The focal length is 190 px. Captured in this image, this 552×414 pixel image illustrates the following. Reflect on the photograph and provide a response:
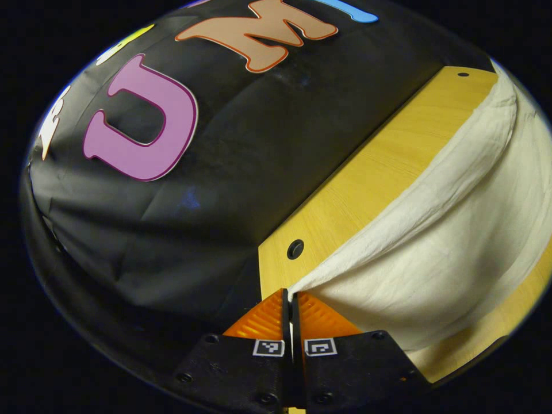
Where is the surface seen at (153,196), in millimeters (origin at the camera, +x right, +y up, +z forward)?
(-321, 31, 402)

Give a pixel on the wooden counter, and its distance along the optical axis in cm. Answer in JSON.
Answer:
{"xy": [372, 178], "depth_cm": 34.6}

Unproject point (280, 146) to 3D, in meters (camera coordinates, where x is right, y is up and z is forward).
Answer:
(0.010, 0.162, 0.412)

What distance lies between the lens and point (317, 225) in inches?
15.99

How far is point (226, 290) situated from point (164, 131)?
1.940 ft

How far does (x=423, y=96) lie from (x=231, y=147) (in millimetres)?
585

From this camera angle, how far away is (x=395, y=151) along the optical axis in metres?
0.328

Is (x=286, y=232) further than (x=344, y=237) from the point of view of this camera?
Yes

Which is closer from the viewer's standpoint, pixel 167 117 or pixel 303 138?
pixel 167 117

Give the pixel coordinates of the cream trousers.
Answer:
(459, 242)

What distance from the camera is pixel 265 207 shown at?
49.9cm

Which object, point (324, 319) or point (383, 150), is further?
point (383, 150)

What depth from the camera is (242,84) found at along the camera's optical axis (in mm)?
308

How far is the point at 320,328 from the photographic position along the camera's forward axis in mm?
76

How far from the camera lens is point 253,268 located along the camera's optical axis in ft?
1.940

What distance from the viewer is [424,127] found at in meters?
0.280

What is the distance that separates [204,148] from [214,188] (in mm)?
114

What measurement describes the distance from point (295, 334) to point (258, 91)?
44.2cm

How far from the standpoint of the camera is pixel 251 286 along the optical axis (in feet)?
1.965
